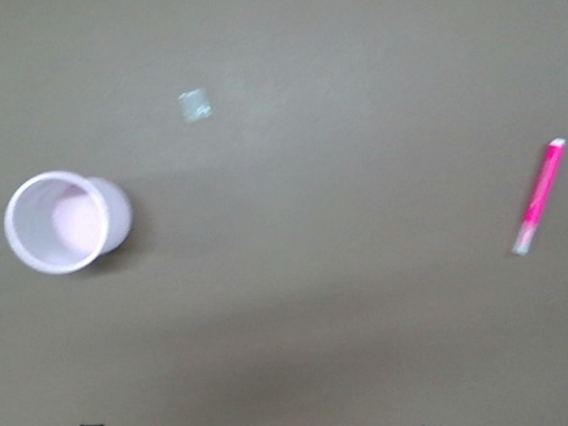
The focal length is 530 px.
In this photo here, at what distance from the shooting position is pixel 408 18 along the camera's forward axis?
56.9 centimetres

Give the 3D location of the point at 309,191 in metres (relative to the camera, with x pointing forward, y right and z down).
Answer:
(0.577, 0.028, -0.022)

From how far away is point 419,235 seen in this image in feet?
1.918

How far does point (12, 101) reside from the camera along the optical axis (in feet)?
1.838

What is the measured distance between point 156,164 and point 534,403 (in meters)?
0.512

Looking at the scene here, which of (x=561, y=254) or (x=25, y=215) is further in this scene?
(x=561, y=254)

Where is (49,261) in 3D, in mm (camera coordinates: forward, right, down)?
(494, -217, 45)

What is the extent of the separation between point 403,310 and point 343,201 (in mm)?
141

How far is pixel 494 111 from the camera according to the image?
22.79 inches

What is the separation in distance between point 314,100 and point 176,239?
211mm

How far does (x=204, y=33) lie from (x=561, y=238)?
0.455 meters

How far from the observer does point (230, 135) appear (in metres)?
0.570

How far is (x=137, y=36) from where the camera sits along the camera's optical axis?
0.561 metres

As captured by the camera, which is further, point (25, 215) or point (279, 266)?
point (279, 266)

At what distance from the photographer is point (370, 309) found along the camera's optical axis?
0.588 metres

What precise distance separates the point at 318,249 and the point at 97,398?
0.973ft

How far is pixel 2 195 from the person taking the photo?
0.566 meters

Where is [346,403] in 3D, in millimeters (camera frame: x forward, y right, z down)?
(594, 71, 218)

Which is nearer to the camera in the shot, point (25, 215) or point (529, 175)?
point (25, 215)

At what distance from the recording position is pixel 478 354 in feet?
1.954

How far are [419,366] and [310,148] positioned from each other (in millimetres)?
277
